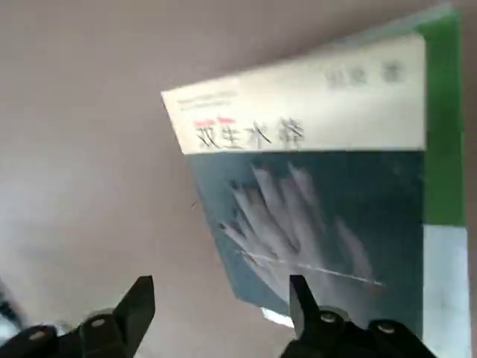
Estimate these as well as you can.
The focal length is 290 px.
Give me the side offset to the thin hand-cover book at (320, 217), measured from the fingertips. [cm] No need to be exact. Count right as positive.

+6

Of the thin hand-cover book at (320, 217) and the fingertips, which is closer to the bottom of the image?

the fingertips

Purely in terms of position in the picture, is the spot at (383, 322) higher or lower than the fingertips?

lower

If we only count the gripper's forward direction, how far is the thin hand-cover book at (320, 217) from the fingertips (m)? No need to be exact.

0.04

